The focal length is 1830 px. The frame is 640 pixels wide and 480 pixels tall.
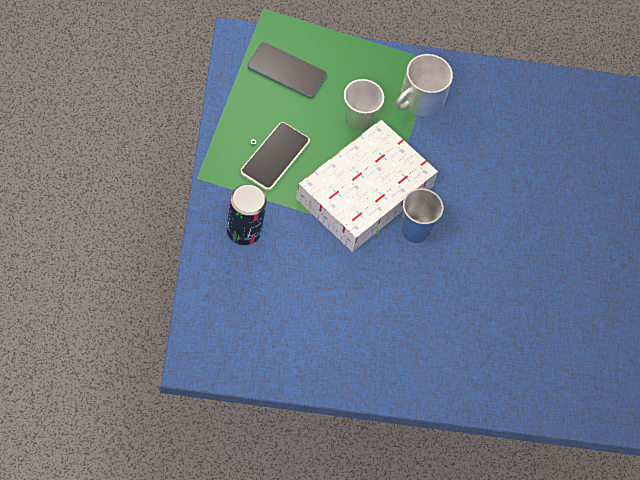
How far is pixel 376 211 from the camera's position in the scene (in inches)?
135.45

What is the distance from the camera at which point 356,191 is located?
11.342ft

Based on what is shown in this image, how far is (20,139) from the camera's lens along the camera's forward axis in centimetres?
420.3

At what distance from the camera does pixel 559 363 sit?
3392mm

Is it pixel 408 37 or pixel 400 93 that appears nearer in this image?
pixel 400 93

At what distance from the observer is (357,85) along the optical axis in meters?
3.56

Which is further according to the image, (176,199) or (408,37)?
(408,37)

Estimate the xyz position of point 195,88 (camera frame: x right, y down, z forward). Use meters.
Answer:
(-0.294, -0.357, 4.325)

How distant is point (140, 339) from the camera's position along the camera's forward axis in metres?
3.99

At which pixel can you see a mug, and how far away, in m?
(425,85), 3.657 m

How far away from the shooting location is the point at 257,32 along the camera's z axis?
3.68m

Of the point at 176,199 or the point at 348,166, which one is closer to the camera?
the point at 348,166

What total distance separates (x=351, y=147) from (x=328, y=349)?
40.8 centimetres

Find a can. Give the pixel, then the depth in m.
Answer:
(246,214), 3.335 m

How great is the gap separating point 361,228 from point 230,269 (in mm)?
256

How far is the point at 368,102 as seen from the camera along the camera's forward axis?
359.6 centimetres

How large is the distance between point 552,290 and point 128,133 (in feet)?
4.02

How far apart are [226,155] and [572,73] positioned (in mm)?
737

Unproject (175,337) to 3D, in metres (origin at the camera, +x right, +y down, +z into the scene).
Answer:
(-0.262, 0.177, 3.330)
